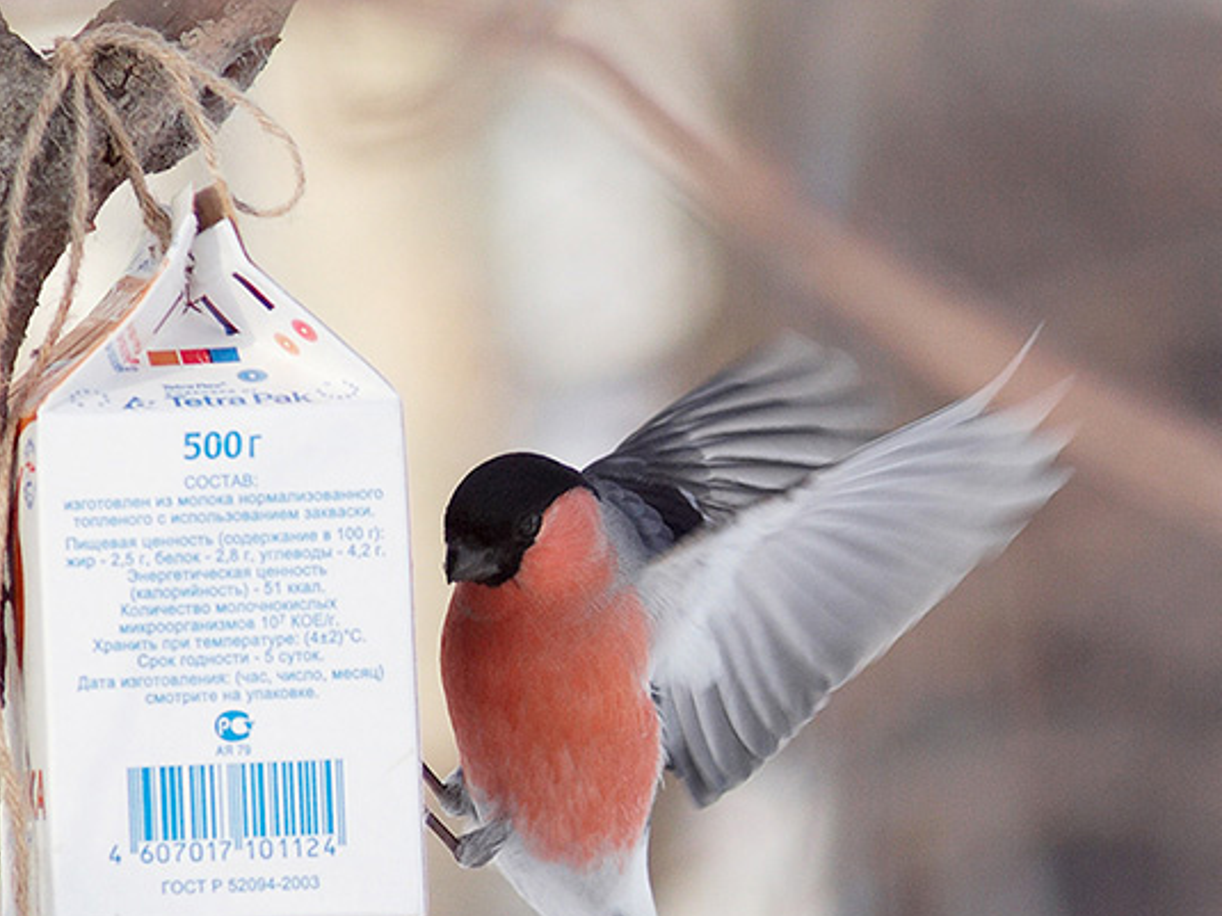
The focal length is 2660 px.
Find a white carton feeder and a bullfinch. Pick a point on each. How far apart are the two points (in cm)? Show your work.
White carton feeder: at (211, 615), depth ≈ 52.2 cm
Bullfinch: at (695, 633), depth ≈ 67.8 cm
Difference across the image ≈ 10.7 cm
Depth difference = 67.8 - 52.2 = 15.6 cm
Total distance = √(difference across the image² + depth difference²) = √(10.7² + 15.6²) = 18.9 cm
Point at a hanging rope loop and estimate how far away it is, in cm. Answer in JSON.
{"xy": [5, 416], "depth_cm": 54.9}
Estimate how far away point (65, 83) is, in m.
0.540
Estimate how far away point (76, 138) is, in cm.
54.2
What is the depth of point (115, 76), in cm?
55.0
